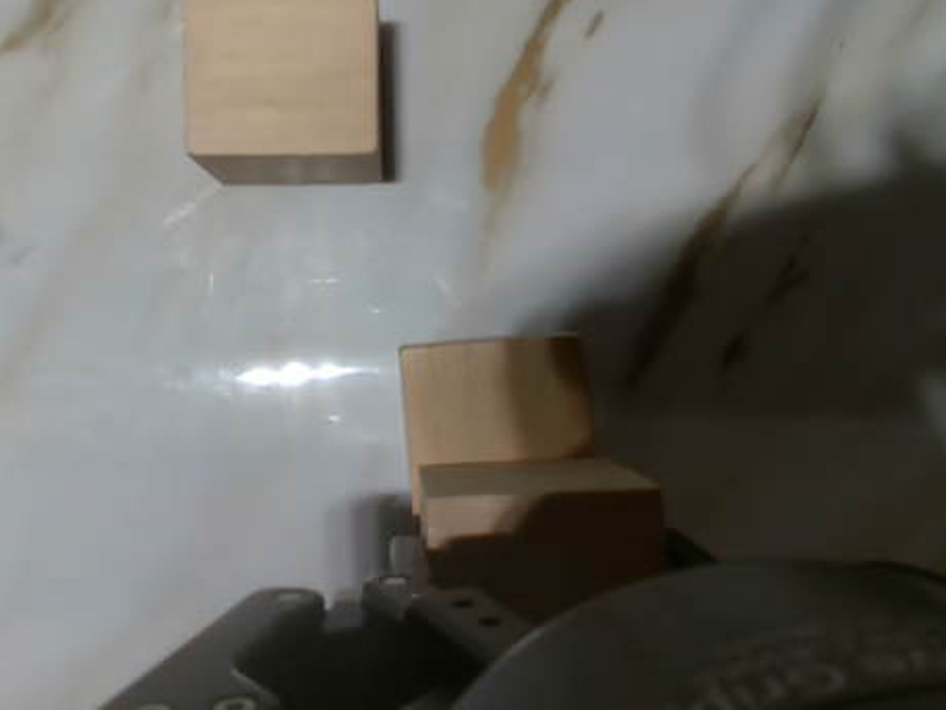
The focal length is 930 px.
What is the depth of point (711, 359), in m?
0.286
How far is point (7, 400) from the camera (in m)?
0.292
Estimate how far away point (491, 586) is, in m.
0.186
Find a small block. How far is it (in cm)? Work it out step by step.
Pixel: (497, 406)
Endpoints: (405, 428), (591, 411)
Size in the image = sqrt((591 - 405)^2 + (428 - 411)^2) = 187 px
Physical size ≈ 4.7 cm
Depth = focal length * physical size / size in the image = 930 * 4.7 / 187 = 23.4 cm
